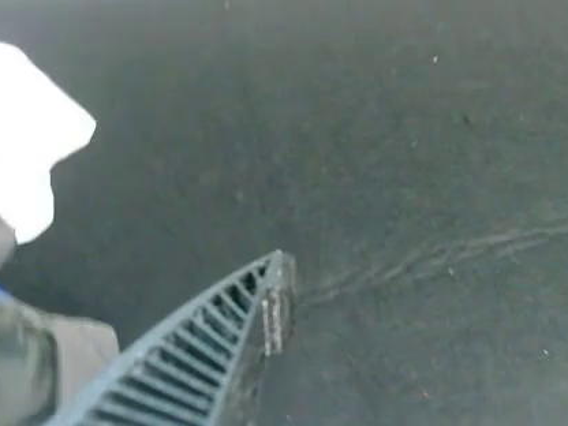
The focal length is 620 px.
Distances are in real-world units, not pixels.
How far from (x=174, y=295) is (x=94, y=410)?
0.265 m

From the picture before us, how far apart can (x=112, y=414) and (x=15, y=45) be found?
406mm

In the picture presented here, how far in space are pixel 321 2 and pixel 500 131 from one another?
165 mm

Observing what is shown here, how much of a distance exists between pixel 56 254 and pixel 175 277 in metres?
0.070

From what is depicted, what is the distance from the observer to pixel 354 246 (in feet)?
1.188

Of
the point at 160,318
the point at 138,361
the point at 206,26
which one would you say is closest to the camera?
the point at 138,361

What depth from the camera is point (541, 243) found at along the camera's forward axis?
362mm

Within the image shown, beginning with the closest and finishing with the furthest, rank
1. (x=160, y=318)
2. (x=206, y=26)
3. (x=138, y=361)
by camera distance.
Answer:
(x=138, y=361), (x=160, y=318), (x=206, y=26)

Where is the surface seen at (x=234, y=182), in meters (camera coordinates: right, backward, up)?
(-0.031, -0.382, 0.019)

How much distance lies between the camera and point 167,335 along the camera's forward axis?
10.3cm

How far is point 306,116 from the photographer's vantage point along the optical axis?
40.5 cm

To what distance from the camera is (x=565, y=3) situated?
1.481 feet

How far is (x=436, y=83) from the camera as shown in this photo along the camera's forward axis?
417 mm

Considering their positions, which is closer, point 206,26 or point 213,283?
point 213,283

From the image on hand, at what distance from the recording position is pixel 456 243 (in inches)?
14.26

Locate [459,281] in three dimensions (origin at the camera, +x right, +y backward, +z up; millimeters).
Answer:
(100, -352, -39)

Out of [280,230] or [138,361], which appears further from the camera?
[280,230]

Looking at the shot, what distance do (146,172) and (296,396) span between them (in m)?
0.161

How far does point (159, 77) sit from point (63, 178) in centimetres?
9.4

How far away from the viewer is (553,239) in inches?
14.27

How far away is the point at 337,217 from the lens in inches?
14.59

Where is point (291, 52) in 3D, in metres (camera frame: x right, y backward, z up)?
(0.005, -0.431, 0.113)
